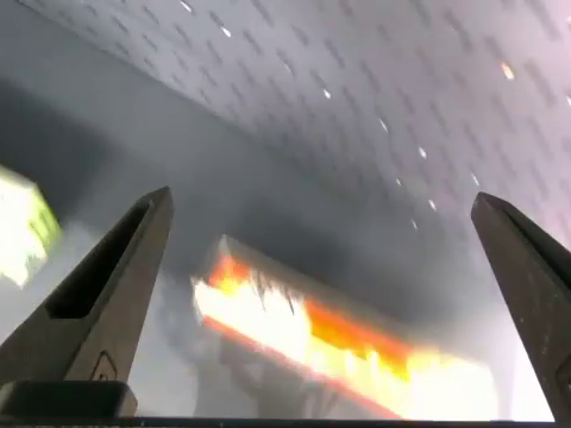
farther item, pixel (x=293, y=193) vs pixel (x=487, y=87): Pixel (x=293, y=193)
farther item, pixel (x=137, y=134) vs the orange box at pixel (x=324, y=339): Pixel (x=137, y=134)
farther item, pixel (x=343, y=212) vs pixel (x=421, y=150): Pixel (x=343, y=212)
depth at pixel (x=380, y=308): 296 mm
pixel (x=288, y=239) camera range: 297 mm
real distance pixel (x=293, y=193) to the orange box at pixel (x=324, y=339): 127 mm
